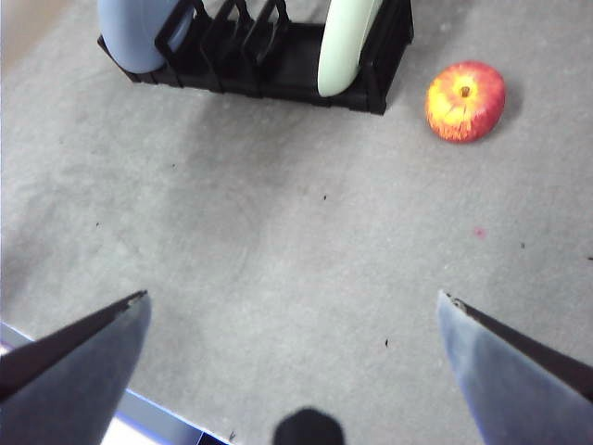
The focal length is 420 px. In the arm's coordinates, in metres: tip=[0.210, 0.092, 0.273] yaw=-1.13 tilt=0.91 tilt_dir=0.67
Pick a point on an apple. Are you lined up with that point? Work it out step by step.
Apple: pixel (464, 100)
Going straight down, the gripper lands at: (388, 395)
Error right in the picture: about 0.098 m
Error up in the picture: about 0.239 m
Picture right, in the arm's axes = (cos(yaw), sin(yaw)) = (cos(-1.13), sin(-1.13)) = (0.427, -0.904)
Picture up, in the arm's axes = (-sin(yaw), cos(yaw)) = (0.904, 0.427)
Move = error right * picture right + error up * picture up = 0.098 * (0.427, -0.904) + 0.239 * (0.904, 0.427) = (0.258, 0.013) m
Goal = tip + move = (0.210, 0.092) + (0.258, 0.013) = (0.468, 0.105) m
Distance to move = sqrt(0.258^2 + 0.013^2) = 0.258 m
Lined up (within 0.02 m)? 0.258 >= 0.02, so no
